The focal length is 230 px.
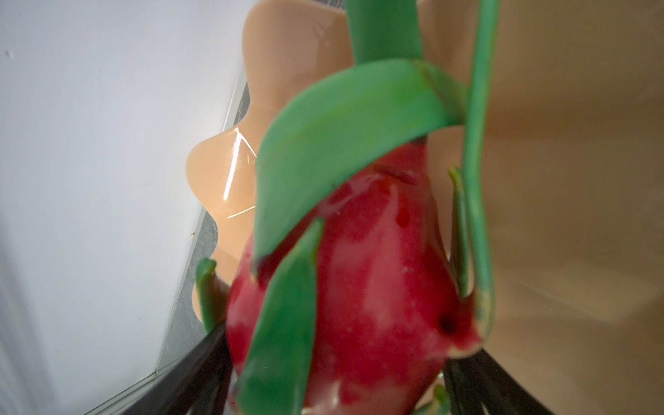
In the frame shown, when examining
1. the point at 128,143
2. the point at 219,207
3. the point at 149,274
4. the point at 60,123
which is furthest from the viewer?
the point at 149,274

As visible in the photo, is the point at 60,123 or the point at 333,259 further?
the point at 60,123

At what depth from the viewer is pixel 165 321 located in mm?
524

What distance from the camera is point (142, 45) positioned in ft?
0.615

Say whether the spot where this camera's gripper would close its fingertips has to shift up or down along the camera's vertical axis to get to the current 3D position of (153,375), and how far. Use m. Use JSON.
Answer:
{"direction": "down", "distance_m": 0.437}

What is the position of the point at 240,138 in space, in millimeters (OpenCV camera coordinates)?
(-54, -33, 135)

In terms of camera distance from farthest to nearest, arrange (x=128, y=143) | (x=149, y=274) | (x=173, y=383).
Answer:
1. (x=149, y=274)
2. (x=128, y=143)
3. (x=173, y=383)

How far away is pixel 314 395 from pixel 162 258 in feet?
1.348

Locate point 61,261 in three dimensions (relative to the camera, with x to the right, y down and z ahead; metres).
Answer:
(-0.322, 0.068, 0.273)

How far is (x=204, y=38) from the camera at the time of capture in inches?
8.22

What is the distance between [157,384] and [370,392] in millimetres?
58

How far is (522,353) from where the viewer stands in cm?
10.1

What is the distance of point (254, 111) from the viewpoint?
124mm

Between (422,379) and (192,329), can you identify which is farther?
(192,329)

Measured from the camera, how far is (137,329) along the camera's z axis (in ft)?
1.566

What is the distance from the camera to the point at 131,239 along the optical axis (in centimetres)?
31.3

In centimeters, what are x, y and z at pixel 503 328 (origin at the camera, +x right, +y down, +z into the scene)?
(7.8, 5.5, 10.7)

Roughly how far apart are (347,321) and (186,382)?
0.157 feet

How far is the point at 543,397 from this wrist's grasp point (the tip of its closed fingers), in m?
0.091

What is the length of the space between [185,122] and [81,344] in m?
0.439

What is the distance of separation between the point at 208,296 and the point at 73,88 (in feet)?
0.707

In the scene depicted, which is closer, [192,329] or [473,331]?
[473,331]

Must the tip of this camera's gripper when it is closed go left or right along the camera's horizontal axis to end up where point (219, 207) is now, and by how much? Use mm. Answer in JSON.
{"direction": "left", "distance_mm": 75}

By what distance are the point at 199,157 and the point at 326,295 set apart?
0.119 m

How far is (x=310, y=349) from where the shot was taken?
66 mm

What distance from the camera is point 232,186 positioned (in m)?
0.147

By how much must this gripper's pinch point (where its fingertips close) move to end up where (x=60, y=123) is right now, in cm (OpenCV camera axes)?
(-22.3, -10.9, 9.5)
